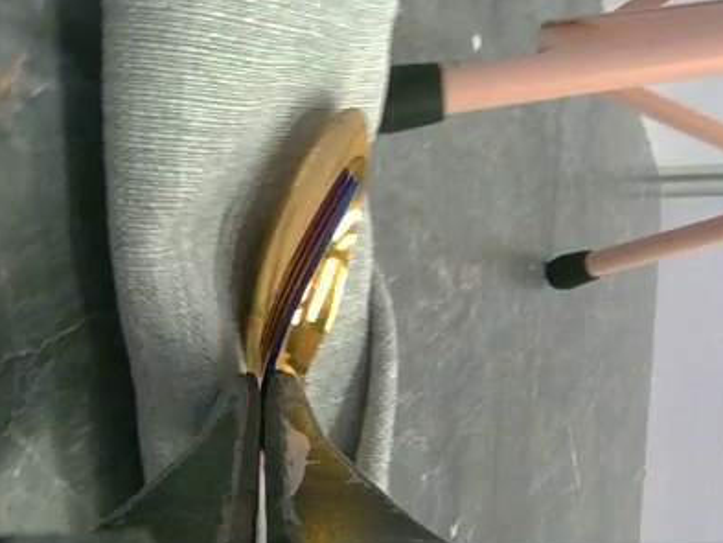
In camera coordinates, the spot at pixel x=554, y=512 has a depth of 49.4 centimeters.
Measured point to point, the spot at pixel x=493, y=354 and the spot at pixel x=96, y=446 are 25.4 centimeters apart.
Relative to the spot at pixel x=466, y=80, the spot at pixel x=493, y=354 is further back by 14.4 centimeters.
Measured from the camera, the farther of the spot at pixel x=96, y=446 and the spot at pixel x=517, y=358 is the spot at pixel x=517, y=358.
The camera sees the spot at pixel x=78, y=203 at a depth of 14.3 centimeters.
